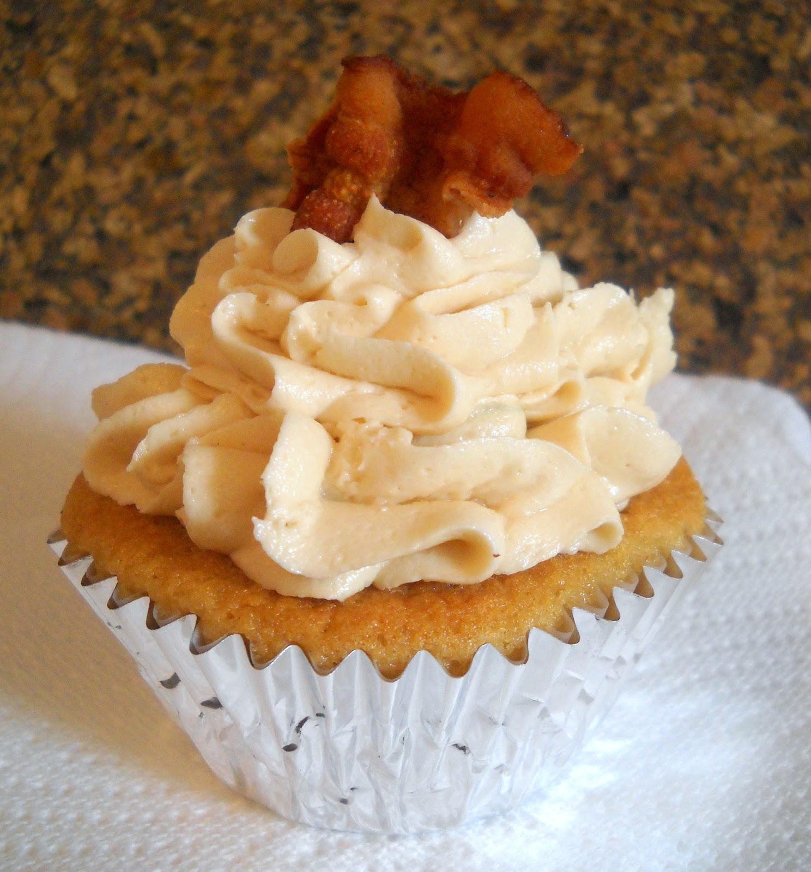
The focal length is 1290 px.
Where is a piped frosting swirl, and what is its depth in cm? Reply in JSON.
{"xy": [389, 408], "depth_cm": 13.3}
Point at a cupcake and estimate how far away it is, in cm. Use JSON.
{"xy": [392, 477], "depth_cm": 12.9}
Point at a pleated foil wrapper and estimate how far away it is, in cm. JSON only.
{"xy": [399, 719], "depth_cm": 13.2}
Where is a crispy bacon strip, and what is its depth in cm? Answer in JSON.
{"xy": [421, 148], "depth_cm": 14.2}
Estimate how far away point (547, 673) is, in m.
0.135
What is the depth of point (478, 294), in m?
0.141
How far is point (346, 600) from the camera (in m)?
0.131
